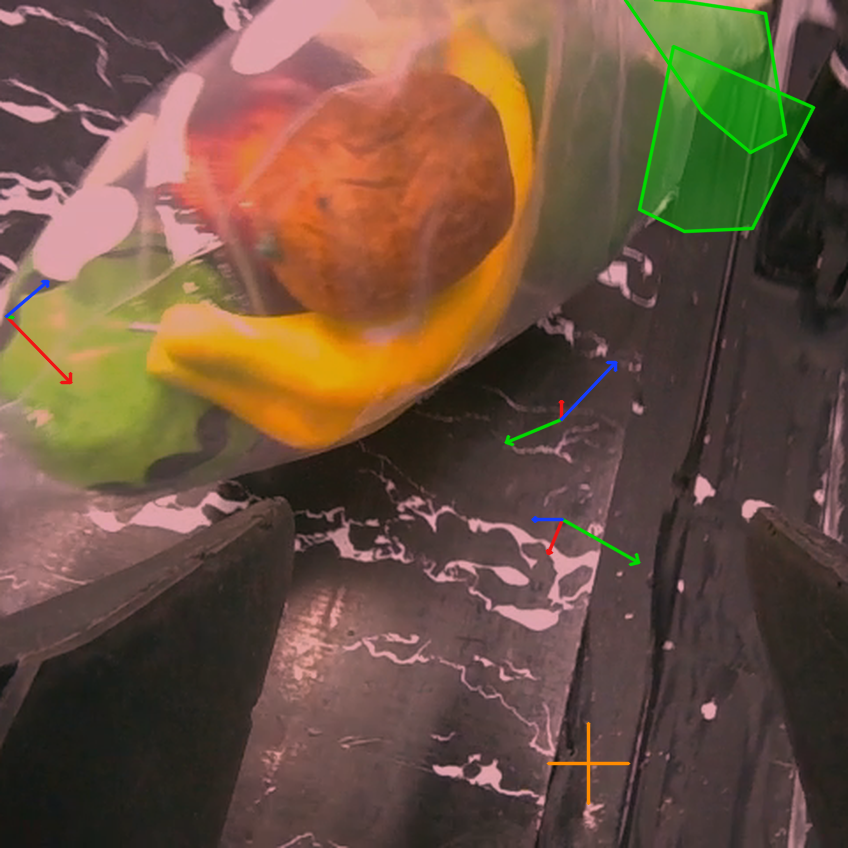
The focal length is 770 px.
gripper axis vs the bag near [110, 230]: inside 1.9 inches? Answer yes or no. No
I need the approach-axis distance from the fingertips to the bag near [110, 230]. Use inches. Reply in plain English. 3.0 inches forward.
